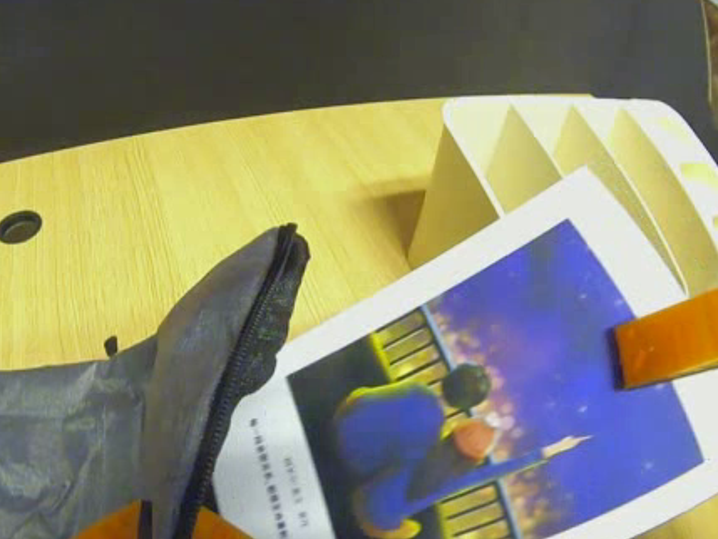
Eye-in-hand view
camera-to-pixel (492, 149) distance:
52.4 cm.
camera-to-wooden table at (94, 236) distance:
52.4 cm.
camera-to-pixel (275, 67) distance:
64.3 cm.
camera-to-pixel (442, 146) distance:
46.7 cm.
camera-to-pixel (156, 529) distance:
10.7 cm.
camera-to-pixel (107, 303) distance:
47.0 cm.
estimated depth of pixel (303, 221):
59.1 cm.
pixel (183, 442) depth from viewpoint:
11.8 cm.
